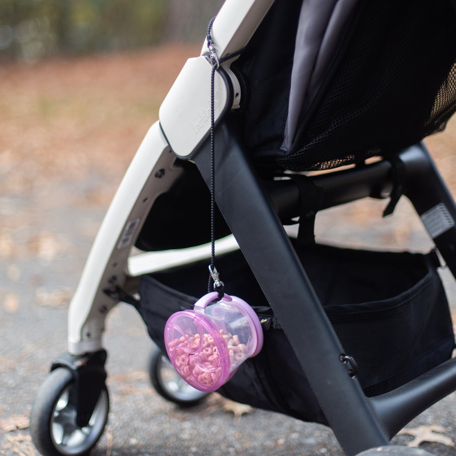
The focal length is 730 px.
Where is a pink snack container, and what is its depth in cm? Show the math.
Location: (212, 340)
Opposite edges: (175, 369), (252, 309)
Size in pixels = √((252 - 175)² + (369 - 309)²) = 98 px
True size ≈ 10.7 cm
Depth = focal length · true size / size in pixels = 730 · 10.7 / 98 = 79.7 cm
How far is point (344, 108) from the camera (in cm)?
75.9
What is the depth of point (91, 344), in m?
1.017
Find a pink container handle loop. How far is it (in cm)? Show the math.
Location: (210, 299)
Opposite edges: (195, 303), (230, 296)
Size in pixels = √((230 - 195)² + (303 - 296)²) = 36 px
True size ≈ 3.9 cm
Depth = focal length · true size / size in pixels = 730 · 3.9 / 36 = 79.1 cm
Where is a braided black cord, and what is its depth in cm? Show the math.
Location: (214, 67)
Opposite edges: (214, 17), (219, 298)
Size in pixels = √((219 - 214)² + (298 - 17)²) = 281 px
True size ≈ 30.3 cm
Depth = focal length · true size / size in pixels = 730 · 30.3 / 281 = 78.7 cm
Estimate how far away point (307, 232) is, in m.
0.880
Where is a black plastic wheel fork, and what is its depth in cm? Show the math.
Location: (85, 381)
Opposite edges: (83, 355), (87, 424)
Size in pixels = √((87 - 83)² + (424 - 355)²) = 69 px
True size ≈ 9.5 cm
Depth = focal length · true size / size in pixels = 730 · 9.5 / 69 = 100.5 cm
